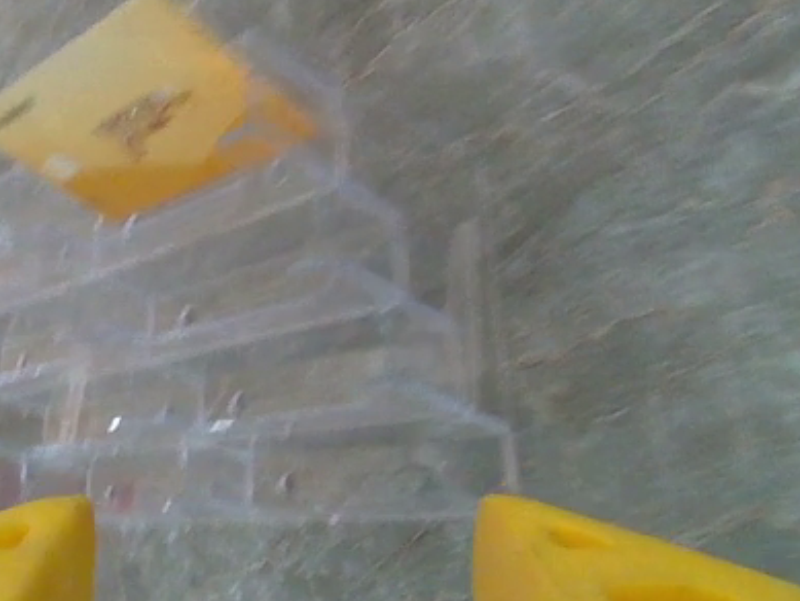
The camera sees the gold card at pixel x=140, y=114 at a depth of 20.8 cm.
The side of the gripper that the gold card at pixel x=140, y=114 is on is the left.
